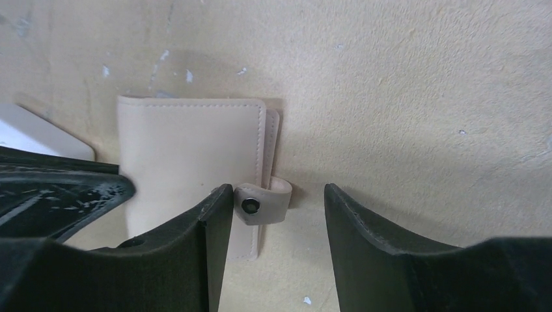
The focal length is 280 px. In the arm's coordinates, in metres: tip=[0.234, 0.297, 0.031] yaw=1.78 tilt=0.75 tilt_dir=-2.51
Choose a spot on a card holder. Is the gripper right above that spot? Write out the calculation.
Card holder: pixel (198, 143)
Where the gripper would land: (278, 189)
Gap right in the image ≈ -0.037 m
Gap up in the image ≈ 0.025 m
Image right, in the arm's axes = (cos(yaw), sin(yaw)) = (cos(1.78), sin(1.78)) = (-0.208, 0.978)
Image up, in the arm's axes = (-sin(yaw), cos(yaw)) = (-0.978, -0.208)
Move = gap right × image right + gap up × image up = -0.037 × (-0.208, 0.978) + 0.025 × (-0.978, -0.208) = (-0.017, -0.041) m
Target = tip + move = (0.234, 0.297) + (-0.017, -0.041) = (0.217, 0.256) m
Distance to move = √((-0.017)² + (-0.041)²) = 0.044 m
Lined up (within 0.02 m)? 0.044 ≥ 0.02, so no
